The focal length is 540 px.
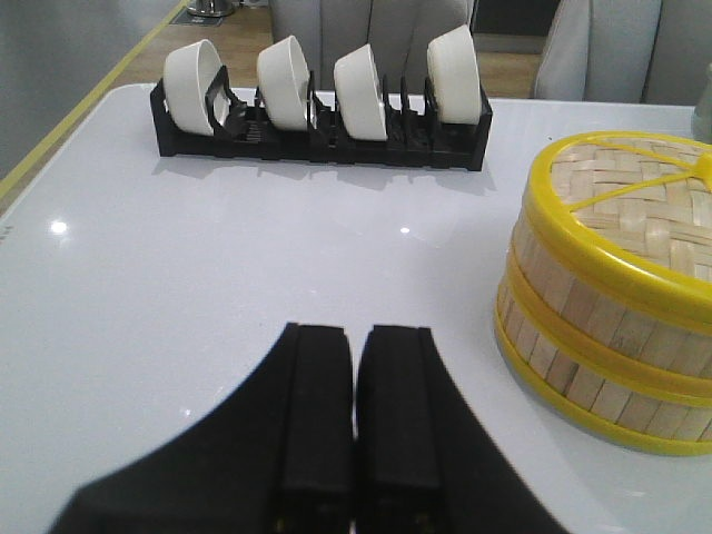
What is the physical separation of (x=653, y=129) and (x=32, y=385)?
2.732ft

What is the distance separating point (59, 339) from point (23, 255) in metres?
0.127

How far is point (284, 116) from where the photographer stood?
2.177ft

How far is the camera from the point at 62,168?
2.107 feet

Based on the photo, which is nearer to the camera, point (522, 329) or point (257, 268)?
point (522, 329)

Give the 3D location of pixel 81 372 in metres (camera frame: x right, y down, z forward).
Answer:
(-0.209, 0.099, 0.418)

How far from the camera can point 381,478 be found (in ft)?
0.243

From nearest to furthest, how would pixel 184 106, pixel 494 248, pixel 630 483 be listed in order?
pixel 630 483 < pixel 494 248 < pixel 184 106

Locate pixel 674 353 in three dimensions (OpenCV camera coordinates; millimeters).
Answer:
(194, 68, 336)

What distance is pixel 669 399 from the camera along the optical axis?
356 mm

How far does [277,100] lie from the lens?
650mm

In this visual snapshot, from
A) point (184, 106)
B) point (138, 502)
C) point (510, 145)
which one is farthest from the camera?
point (510, 145)

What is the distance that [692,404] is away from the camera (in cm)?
35.5

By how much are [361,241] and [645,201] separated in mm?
276

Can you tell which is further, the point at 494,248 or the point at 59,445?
the point at 494,248

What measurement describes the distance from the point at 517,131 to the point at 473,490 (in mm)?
768

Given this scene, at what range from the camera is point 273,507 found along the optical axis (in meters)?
0.067

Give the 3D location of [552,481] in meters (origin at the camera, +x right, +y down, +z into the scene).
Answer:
(0.130, 0.159, 0.367)

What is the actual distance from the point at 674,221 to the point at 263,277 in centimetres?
33.6

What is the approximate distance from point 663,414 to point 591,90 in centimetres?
79.2

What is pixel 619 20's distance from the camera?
983 mm

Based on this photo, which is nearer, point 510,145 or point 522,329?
point 522,329

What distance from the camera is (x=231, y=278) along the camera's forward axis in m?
0.509
